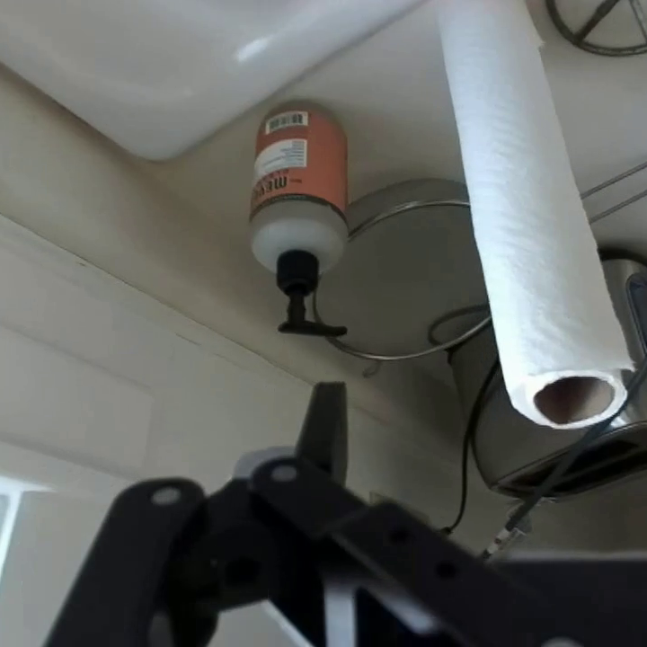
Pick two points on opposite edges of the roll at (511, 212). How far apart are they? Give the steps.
Real size ≈ 5.1 cm
Opposite edges: (472, 221), (580, 199)
Size in pixels = √((580 − 472)² + (221 − 199)²) = 110 px
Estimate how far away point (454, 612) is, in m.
0.076
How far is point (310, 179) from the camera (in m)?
0.424
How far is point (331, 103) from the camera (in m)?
0.468
